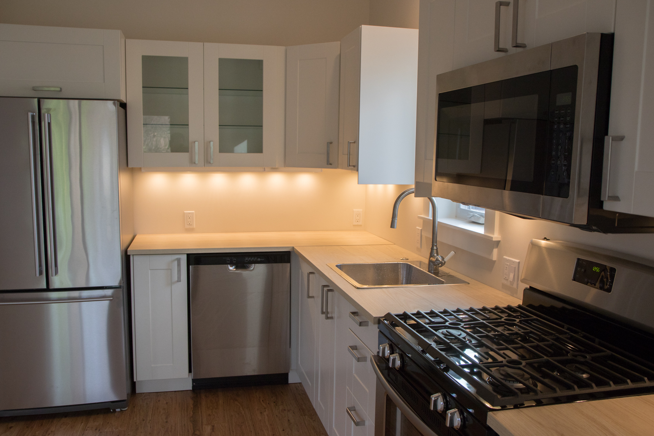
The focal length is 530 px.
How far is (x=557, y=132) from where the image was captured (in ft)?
4.04

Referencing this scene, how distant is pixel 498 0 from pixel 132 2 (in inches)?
104

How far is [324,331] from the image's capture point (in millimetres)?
2549

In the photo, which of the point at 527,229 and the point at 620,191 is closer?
the point at 620,191

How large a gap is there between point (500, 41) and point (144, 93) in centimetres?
225

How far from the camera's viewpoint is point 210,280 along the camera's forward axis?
3092 mm

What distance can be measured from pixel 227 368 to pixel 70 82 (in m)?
1.86

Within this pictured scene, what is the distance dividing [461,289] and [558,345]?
751mm

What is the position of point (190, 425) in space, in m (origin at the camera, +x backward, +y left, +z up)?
(-2.80, 0.73, -1.11)

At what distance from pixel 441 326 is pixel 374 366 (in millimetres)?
271

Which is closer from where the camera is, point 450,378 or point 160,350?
point 450,378

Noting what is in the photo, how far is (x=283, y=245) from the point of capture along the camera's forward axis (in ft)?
10.4

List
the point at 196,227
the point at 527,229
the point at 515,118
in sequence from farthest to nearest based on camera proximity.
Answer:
the point at 196,227, the point at 527,229, the point at 515,118

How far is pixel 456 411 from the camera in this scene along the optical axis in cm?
119

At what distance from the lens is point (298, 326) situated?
3.22 metres

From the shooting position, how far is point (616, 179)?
1119 millimetres

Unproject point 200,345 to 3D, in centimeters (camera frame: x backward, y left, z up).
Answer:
(-313, 75, -76)

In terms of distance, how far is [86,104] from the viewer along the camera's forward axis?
2.74m

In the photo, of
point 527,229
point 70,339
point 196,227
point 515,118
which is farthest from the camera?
point 196,227

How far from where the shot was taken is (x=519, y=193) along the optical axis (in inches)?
54.5

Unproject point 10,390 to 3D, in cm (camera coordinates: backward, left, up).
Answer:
(-282, 170, -93)

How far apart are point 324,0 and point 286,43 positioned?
0.40 m

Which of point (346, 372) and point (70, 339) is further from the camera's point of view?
point (70, 339)
